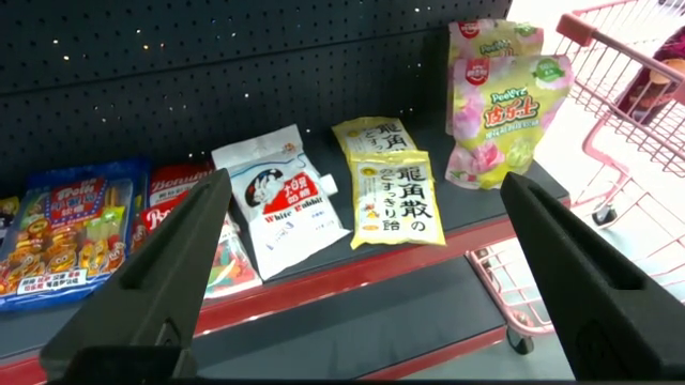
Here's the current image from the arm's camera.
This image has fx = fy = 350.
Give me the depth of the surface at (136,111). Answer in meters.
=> Maybe 0.532 m.
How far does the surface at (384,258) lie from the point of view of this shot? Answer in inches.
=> 19.3 in.
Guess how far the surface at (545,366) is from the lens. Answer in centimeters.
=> 87.9 cm.
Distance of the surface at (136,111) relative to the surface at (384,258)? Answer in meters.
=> About 0.435 m, straight-line.
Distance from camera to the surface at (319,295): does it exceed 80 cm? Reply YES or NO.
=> NO
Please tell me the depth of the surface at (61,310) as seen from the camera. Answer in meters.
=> About 0.423 m from the camera.
